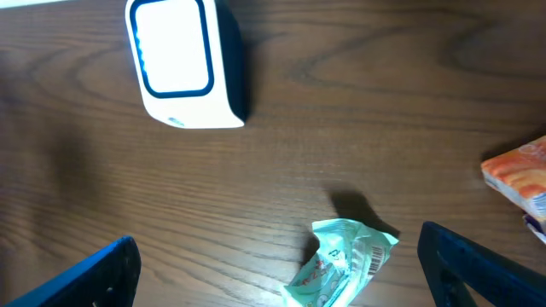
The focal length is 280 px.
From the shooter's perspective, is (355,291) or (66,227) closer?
(355,291)

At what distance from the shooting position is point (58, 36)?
379mm

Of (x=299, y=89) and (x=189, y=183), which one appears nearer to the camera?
(x=299, y=89)

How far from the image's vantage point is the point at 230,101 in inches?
9.74

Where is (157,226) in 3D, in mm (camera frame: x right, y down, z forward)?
(-136, 89, 331)

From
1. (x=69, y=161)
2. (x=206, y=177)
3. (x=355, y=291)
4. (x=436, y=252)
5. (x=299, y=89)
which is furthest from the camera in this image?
(x=69, y=161)

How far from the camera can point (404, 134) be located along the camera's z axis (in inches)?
10.01

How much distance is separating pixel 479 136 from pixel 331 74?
141 millimetres

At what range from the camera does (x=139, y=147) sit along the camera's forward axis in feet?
1.113

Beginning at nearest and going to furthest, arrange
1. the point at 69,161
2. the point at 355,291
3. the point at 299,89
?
the point at 355,291, the point at 299,89, the point at 69,161

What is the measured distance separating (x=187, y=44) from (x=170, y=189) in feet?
0.563

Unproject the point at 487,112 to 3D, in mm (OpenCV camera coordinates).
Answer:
(186, -34, 235)

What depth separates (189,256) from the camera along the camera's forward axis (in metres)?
0.318

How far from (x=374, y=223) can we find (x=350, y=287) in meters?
0.067

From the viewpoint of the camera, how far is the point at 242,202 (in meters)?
0.300

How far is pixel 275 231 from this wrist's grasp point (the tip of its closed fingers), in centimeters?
20.1

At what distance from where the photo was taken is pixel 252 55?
297 millimetres

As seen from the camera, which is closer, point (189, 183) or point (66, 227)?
point (189, 183)

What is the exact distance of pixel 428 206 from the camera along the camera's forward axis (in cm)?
24.8

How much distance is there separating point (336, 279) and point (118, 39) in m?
0.373

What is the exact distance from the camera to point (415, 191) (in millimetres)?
251

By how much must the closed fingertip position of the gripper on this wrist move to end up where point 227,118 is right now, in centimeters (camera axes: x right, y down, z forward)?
(-4.1, -6.7, 17.3)

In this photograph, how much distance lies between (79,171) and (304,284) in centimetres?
32.3

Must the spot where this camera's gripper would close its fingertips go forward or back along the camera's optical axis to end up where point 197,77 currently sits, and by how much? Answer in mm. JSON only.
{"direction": "forward", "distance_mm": 144}

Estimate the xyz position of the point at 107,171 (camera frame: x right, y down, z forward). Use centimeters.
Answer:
(-21.0, 2.5, 35.4)

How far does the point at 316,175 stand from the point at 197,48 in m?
0.161

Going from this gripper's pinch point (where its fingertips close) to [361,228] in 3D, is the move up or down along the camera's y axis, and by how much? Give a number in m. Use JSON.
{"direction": "down", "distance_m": 0.030}
